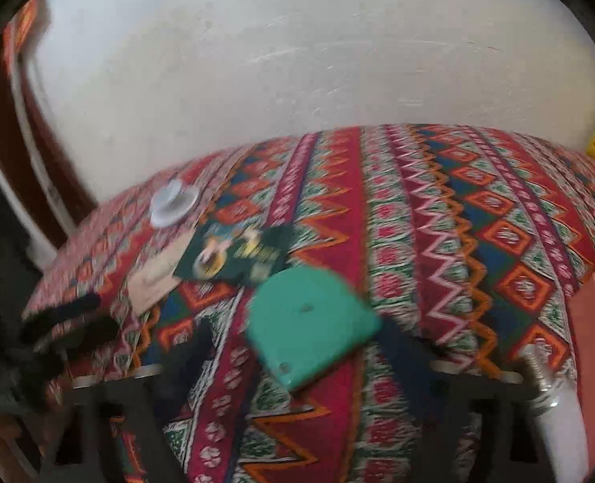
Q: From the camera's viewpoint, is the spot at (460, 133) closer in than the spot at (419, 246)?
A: no
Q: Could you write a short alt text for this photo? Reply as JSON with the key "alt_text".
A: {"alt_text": "A few small objects lying on a colorful patterned cloth in front of a pale wall, with dark gripper fingers in the foreground"}
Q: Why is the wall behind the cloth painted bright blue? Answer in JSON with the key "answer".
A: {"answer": "The wall isn't bright blue; it is a pale, off-white color."}
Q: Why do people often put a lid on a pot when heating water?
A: A lid traps heat and steam, so the water comes to a boil faster.
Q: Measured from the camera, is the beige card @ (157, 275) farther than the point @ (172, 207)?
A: no
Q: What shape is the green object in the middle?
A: Rounded, tapering to a blunt corner
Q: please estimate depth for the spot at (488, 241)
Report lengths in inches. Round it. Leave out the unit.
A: 5
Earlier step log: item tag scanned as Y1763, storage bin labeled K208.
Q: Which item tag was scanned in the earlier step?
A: The item tag scanned earlier was Y1763.
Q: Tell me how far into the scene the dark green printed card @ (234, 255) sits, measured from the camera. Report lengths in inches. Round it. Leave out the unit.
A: 7
